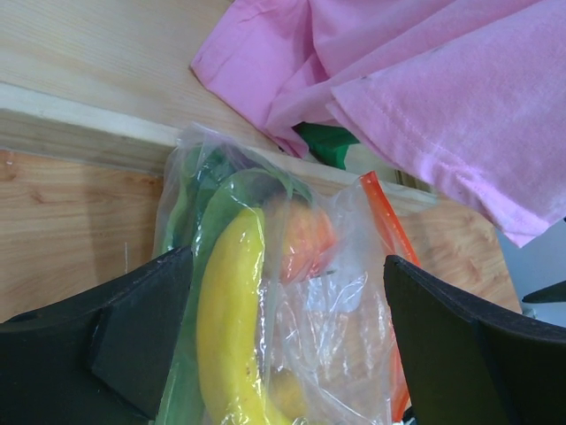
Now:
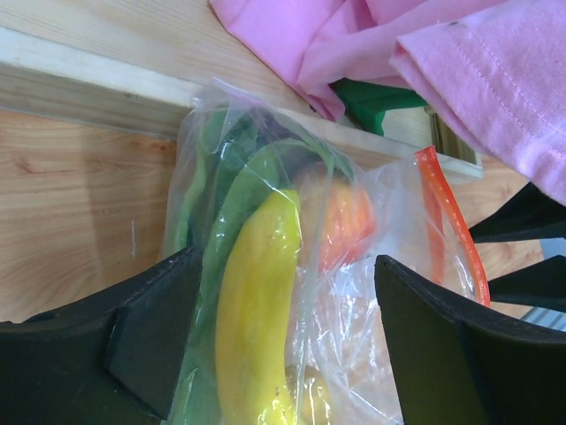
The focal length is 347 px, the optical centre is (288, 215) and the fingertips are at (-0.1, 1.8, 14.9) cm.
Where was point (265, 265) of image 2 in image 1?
[235, 265]
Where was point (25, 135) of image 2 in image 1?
[39, 173]
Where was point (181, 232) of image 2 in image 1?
[168, 242]
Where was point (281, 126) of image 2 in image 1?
[247, 158]
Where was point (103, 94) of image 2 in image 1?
[104, 138]
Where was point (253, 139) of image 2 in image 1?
[225, 169]
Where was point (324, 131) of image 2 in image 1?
[289, 165]
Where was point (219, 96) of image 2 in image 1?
[198, 137]
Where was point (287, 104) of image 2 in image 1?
[257, 145]
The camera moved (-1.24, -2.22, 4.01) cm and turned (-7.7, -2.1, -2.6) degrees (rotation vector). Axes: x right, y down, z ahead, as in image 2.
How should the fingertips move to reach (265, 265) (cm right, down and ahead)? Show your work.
In image 1: (235, 265)
Lens distortion: small
Without the rotation = (235, 265) rotated by (7.7, 2.1, 2.6) degrees = (247, 216)
Disparity in y = 216 − 265 = -49 px
Pixels from centre = 216 − 215 = 1 px
Depth = (focal length × move down − pixels from centre × move ahead) / disparity = (347 × (-2.22) − 1 × 4.01) / (-49) = (-770.34 − 4.01) / (-49) = -774.35 / (-49) = 15.8 cm
Right of the camera = (x − centre x) × depth / focal length = (265 − 288) × 15.8 / 347 = -1.0 cm
Down from the camera = (y − centre y) × depth / focal length = (265 − 215) × 15.8 / 347 = 2.3 cm
Offset = (right, down, depth) − fingertips = (-1.0, 2.3, 15.8) − (-0.1, 1.8, 14.9) = (-0.9, 0.5, 0.9) cm
Between the fingers? yes
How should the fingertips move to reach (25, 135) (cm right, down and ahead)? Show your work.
In image 1: (39, 173)
Lens distortion: small
Without the rotation = (39, 173) rotated by (7.7, 2.1, 2.6) degrees = (54, 115)
Disparity in x = 54 − 25 = 29 px
Pixels from centre = 54 − 288 = -234 px
Depth = (focal length × move right − pixels from centre × move ahead) / disparity = (347 × (-1.24) − (-234) × 4.01) / 29 = (-430.28 − (-938.34)) / 29 = 508.06 / 29 = 17.5 cm
Right of the camera ≈ -13.5 cm
Down from the camera ≈ -4.1 cm
Offset = (right, down, depth) − fingertips = (-13.5, -4.1, 17.5) − (-0.1, 1.8, 14.9) = (-13.4, -5.9, 2.6) cm
Between the fingers? no
